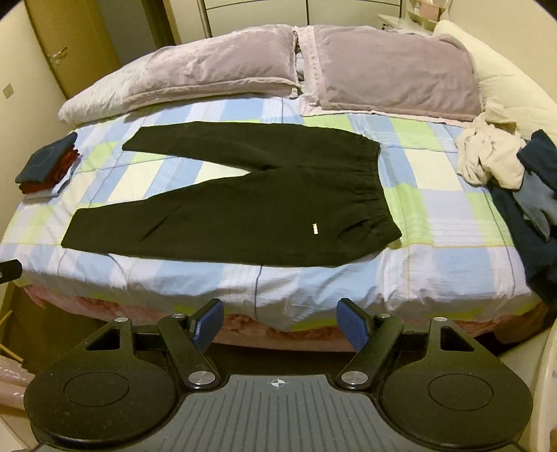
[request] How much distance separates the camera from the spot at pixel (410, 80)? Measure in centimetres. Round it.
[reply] 73 centimeters or so.
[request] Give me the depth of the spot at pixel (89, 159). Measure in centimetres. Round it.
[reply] Roughly 83 centimeters from the viewpoint.
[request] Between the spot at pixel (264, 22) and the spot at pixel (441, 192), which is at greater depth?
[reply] I'd go with the spot at pixel (264, 22).
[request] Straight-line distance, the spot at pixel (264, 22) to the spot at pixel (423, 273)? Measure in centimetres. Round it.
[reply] Somewhere around 246 centimeters.
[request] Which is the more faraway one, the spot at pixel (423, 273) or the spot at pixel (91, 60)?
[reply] I think the spot at pixel (91, 60).
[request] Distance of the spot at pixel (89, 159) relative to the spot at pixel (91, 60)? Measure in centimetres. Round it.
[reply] Just about 194 centimeters.
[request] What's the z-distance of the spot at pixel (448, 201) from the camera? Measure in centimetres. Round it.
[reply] Estimated at 54 centimeters.
